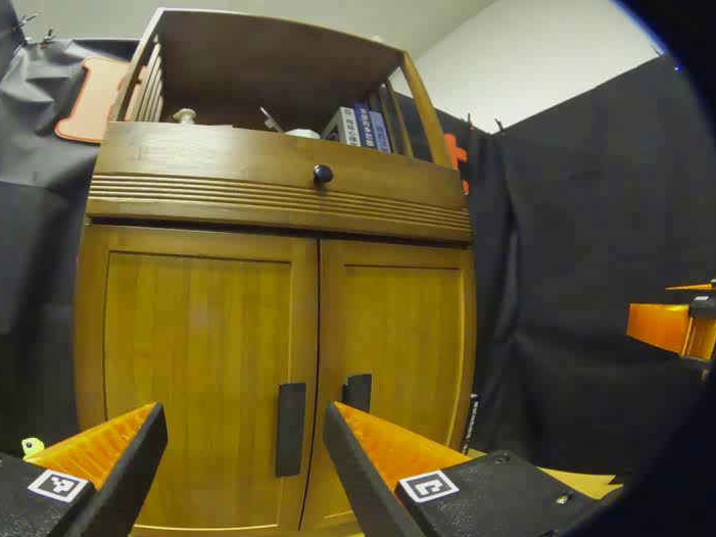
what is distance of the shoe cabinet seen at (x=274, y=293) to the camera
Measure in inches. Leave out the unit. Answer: 13.7
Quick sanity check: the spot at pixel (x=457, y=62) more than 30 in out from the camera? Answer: Yes
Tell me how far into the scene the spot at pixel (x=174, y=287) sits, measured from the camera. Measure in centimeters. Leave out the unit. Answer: 29.5
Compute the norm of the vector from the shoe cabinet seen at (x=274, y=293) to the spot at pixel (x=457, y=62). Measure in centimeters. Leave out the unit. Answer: 223.3
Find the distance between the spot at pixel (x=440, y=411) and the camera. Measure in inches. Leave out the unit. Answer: 17.7
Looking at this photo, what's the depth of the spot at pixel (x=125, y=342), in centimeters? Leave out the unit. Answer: 25.9
